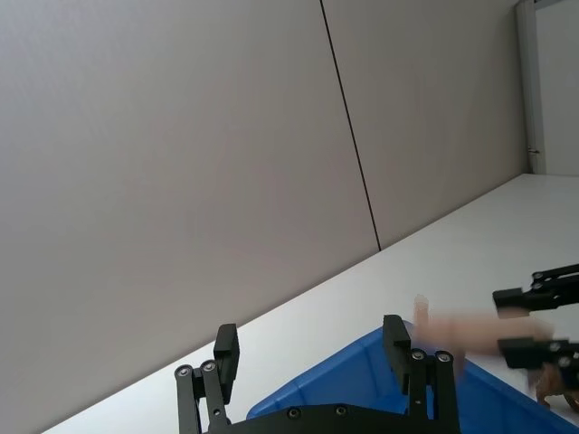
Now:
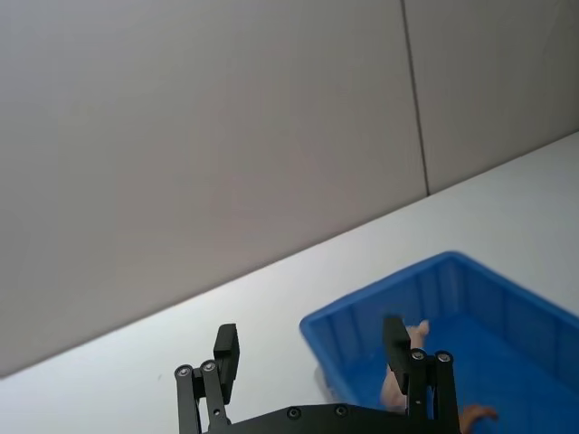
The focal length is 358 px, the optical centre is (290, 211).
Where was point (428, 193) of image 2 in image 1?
[379, 248]
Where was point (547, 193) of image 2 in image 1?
[487, 245]
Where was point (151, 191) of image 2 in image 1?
[89, 272]
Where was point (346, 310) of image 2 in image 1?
[296, 398]
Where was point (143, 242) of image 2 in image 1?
[81, 329]
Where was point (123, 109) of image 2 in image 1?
[57, 190]
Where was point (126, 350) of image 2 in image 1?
out of view
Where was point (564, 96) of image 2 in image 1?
[491, 150]
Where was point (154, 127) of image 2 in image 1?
[91, 206]
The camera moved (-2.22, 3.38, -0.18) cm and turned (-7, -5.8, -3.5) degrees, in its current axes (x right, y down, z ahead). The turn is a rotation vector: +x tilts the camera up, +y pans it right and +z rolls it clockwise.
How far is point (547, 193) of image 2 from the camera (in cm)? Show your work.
Match in image 1: (487, 245)
Lens distortion: small
Without the rotation = (487, 245) rotated by (7, 5.8, 3.5) degrees = (534, 216)
Disparity in y = 216 − 193 = 23 px
Pixels from centre = 216 − 211 = 5 px
Depth = (focal length × move down − pixels from centre × move ahead) / disparity = (358 × 3.38 − 5 × (-0.18)) / 23 = (1210.04 − (-0.9)) / 23 = 1210.94 / 23 = 52.6 cm
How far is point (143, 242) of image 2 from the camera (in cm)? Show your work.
Match in image 1: (81, 329)
Lens distortion: small
Without the rotation = (81, 329) rotated by (7, 5.8, 3.5) degrees = (127, 267)
Disparity in y = 267 − 242 = 25 px
Pixels from centre = 267 − 211 = 56 px
Depth = (focal length × move down − pixels from centre × move ahead) / disparity = (358 × 3.38 − 56 × (-0.18)) / 25 = (1210.04 − (-10.08)) / 25 = 1220.12 / 25 = 48.8 cm
